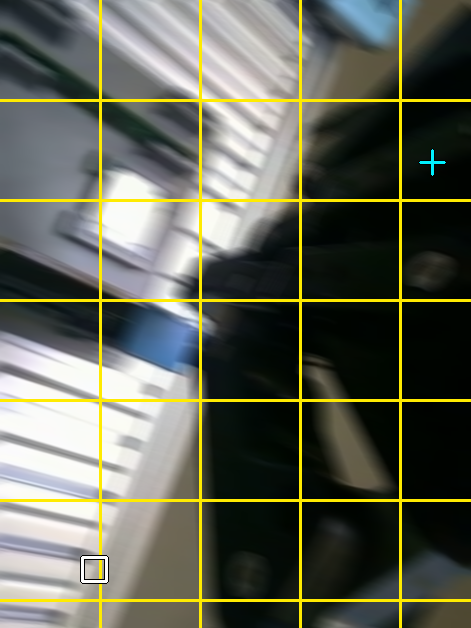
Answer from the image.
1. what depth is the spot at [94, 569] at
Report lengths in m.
0.318
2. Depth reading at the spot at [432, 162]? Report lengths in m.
0.072
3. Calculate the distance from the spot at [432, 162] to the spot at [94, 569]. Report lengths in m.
0.344
